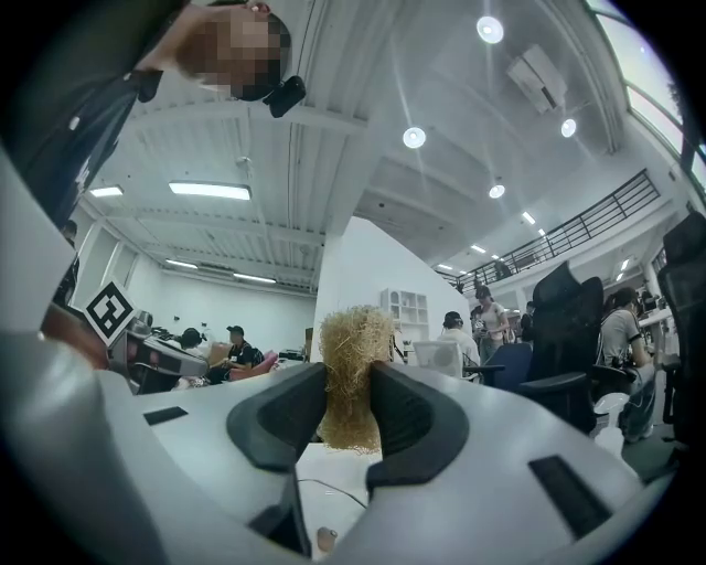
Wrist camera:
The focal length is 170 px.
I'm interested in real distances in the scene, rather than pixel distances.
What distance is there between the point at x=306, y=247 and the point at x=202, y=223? 203 centimetres
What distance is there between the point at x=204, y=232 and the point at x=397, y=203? 612 centimetres
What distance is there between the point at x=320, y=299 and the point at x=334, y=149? 176 centimetres
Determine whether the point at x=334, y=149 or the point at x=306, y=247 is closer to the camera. The point at x=334, y=149
